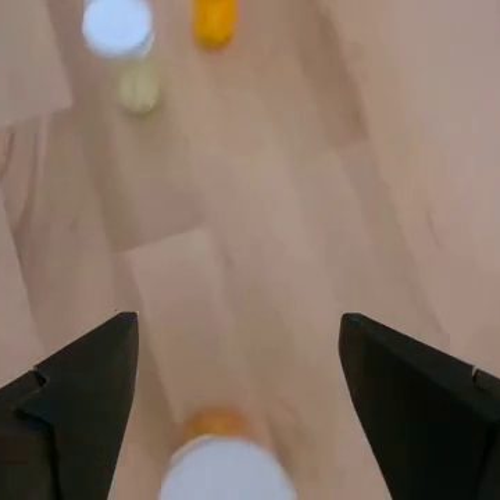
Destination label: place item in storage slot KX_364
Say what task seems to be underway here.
The gripper seems to be moving in to pick up one of the small objects on the surface.
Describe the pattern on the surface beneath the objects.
It has a wood-grain pattern of planks in slightly different light brown tones.
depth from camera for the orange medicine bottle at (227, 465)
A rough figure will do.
Approx. 6 inches.
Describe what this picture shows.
Two dark gripper fingers are open over a light wooden surface, with a white-topped orange object near the bottom and small white, pale yellow-green and orange items near the top.
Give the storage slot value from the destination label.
The storage slot is KX_364.
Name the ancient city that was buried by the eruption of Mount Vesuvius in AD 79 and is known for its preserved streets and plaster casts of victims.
That city was Pompeii.
